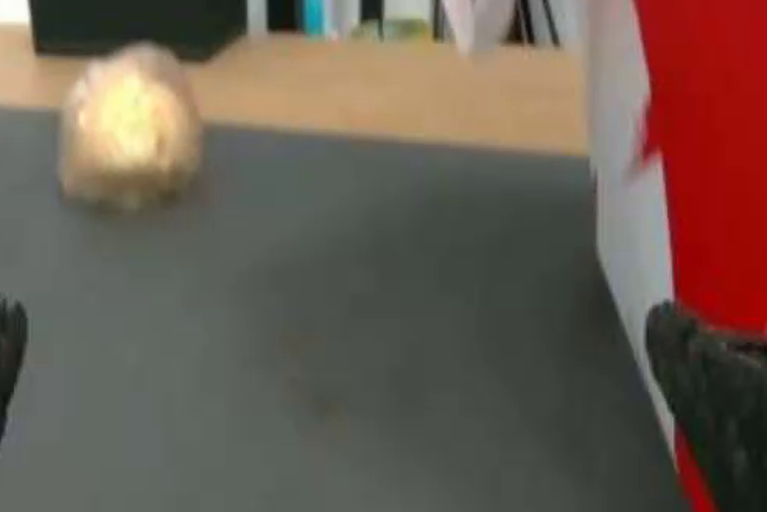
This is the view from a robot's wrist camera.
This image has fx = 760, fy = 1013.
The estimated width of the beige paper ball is 8.8 centimetres.
